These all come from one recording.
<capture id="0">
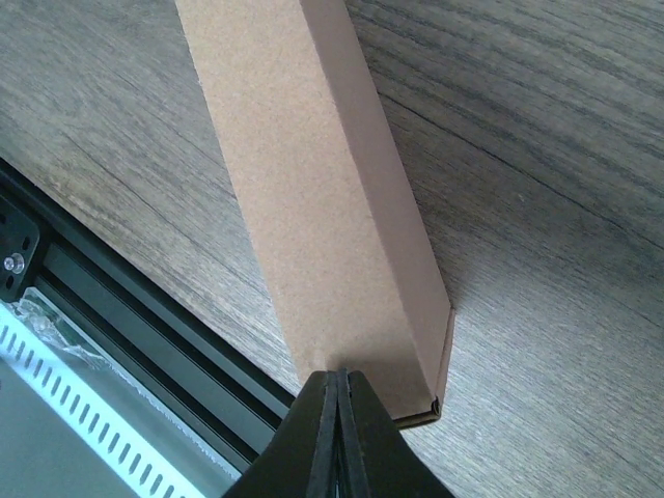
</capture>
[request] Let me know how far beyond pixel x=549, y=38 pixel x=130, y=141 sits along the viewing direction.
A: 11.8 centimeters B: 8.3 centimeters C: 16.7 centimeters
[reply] B
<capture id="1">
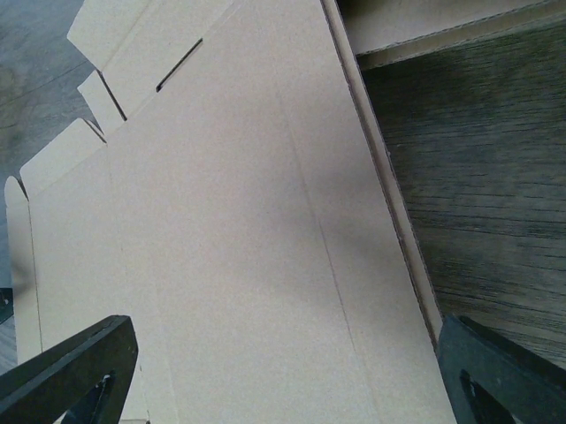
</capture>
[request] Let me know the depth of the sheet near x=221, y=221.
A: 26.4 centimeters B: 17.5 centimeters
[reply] B
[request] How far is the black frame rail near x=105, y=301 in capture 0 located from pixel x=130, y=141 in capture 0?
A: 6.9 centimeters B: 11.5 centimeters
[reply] B
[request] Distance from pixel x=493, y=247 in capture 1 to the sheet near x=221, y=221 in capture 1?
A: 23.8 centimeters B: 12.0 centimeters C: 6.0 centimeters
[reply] B
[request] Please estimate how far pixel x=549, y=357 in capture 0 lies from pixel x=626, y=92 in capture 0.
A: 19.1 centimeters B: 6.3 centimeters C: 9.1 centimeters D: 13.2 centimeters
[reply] D
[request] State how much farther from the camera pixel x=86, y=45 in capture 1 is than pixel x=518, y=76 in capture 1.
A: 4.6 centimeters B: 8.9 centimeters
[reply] B
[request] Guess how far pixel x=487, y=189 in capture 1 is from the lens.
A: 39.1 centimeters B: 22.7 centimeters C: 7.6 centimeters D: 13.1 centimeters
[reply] D
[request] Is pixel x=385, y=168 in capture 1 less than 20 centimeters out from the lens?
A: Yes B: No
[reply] A
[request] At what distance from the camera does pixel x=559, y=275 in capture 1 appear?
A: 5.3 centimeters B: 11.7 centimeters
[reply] B
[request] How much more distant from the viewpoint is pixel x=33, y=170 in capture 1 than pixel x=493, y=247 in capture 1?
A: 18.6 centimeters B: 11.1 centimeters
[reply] A
